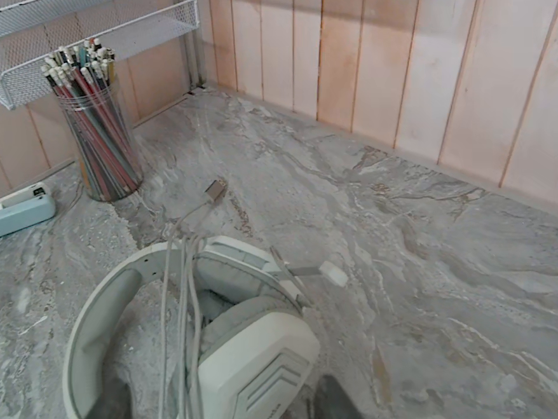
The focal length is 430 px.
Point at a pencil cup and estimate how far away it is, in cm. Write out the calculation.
Location: (110, 168)
Opposite edges: (87, 94), (120, 198)
Apparent size = sqrt((120 - 87)^2 + (198 - 94)^2) = 109 px
Real size ≈ 14.3 cm
Distance from the camera = focal length * real size / apparent size = 430 * 14.3 / 109 = 56.4 cm
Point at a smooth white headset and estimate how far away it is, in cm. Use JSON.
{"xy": [258, 350], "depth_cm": 28.0}
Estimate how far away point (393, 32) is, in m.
0.569
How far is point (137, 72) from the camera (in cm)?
79.6
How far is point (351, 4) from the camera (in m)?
0.595
